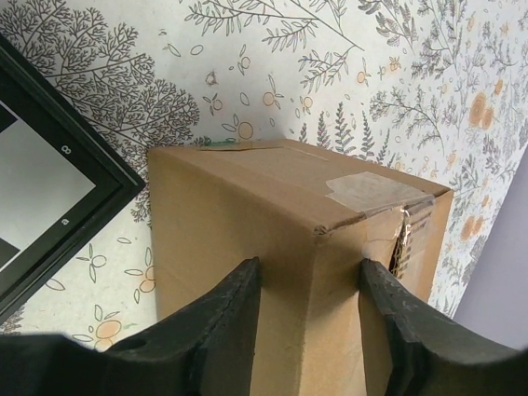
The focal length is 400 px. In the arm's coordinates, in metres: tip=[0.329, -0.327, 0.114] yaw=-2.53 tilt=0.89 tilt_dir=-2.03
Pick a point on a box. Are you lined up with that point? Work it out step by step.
Box: at (286, 202)
Spot straight below the gripper: (313, 267)
Error right in the image ≈ -0.007 m
Error up in the image ≈ 0.027 m
Image right, in the arm's axes = (cos(yaw), sin(yaw)) = (cos(-2.53), sin(-2.53)) = (-0.819, -0.574)
Image up, in the arm's axes = (-sin(yaw), cos(yaw)) = (0.574, -0.819)
Move = error right × image right + error up × image up = -0.007 × (-0.819, -0.574) + 0.027 × (0.574, -0.819) = (0.021, -0.018) m
Target = tip + move = (0.329, -0.327) + (0.021, -0.018) = (0.350, -0.345) m
Distance to move = √(0.021² + (-0.018)²) = 0.028 m
Lined up (within 0.02 m)? 0.028 ≥ 0.02, so no
